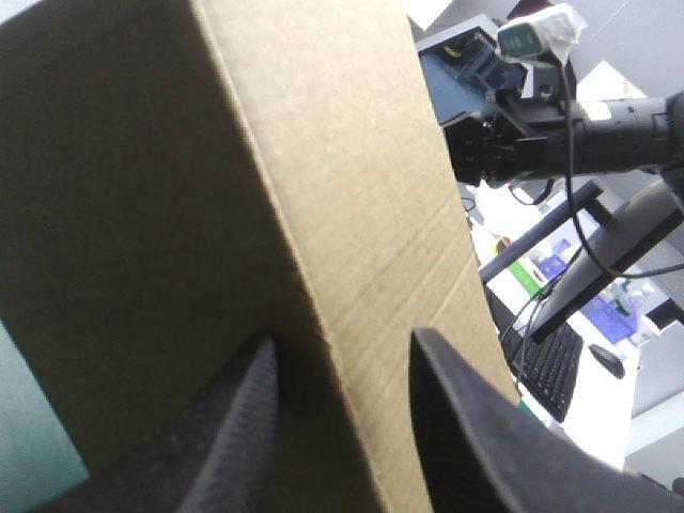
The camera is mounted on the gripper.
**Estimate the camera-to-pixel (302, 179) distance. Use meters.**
0.118

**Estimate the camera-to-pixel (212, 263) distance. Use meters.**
0.115

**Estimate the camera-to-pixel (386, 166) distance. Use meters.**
0.167

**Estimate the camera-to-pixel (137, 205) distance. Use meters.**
0.116

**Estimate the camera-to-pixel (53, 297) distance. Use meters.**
0.135

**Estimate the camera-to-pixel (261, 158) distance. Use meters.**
0.104

